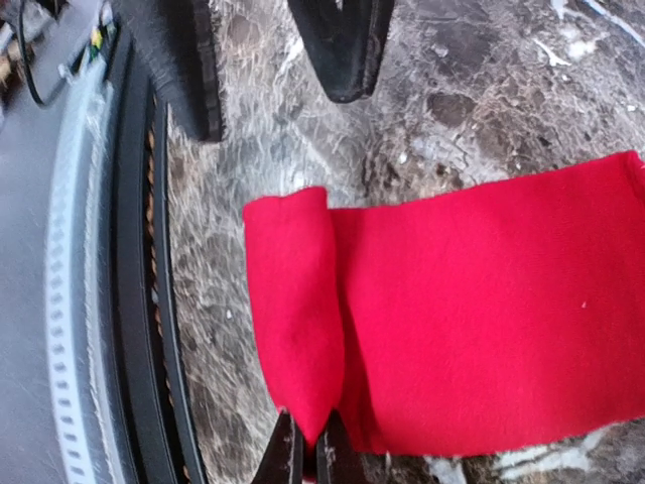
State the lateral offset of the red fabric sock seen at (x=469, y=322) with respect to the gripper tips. Right: 39 millimetres
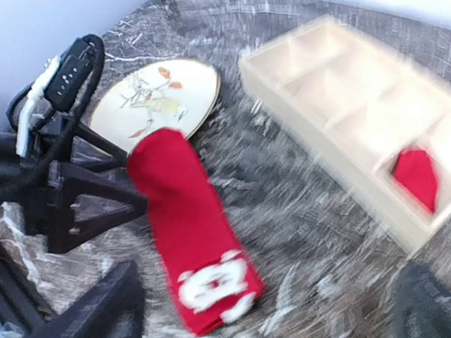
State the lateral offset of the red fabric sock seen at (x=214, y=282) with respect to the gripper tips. Left: 47 millimetres
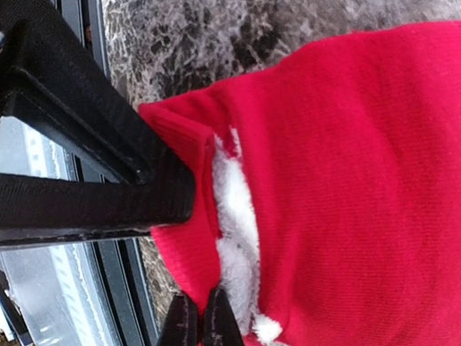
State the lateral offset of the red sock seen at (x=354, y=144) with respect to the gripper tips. Right: 31 millimetres
